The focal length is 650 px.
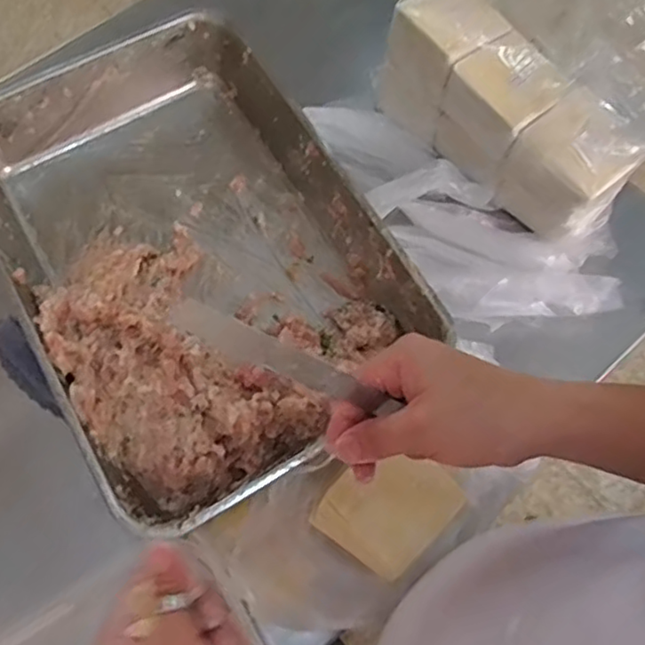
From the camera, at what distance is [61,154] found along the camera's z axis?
0.741 meters

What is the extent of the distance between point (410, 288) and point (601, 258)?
0.792ft

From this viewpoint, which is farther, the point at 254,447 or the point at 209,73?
the point at 209,73

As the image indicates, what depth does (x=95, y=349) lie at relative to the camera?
0.585m

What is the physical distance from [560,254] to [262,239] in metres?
0.313

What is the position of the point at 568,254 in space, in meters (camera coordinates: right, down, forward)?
(0.255, -0.071, 0.688)

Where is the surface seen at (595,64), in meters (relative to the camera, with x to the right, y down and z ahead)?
(0.279, -0.264, 0.673)

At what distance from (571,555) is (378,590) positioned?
9.72 inches

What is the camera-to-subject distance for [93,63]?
68.5 centimetres

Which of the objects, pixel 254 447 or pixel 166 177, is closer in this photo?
pixel 254 447

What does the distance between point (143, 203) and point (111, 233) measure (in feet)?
0.165

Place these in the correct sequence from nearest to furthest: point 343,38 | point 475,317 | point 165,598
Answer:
1. point 165,598
2. point 475,317
3. point 343,38

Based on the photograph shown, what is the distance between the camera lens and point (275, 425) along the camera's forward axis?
1.949 ft

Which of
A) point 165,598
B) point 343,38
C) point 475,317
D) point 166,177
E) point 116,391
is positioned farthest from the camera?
point 343,38

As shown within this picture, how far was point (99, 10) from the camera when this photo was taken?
205.0 cm

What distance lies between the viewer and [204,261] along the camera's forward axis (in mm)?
700

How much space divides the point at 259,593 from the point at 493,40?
56.3 cm

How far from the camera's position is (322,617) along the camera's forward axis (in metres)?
0.568

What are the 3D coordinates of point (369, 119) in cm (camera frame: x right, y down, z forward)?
(5.2, -22.9, 73.1)

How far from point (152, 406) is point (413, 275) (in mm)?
270

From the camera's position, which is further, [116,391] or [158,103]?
[158,103]

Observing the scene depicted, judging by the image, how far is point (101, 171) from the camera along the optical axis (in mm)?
735

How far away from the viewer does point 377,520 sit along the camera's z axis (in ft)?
1.803
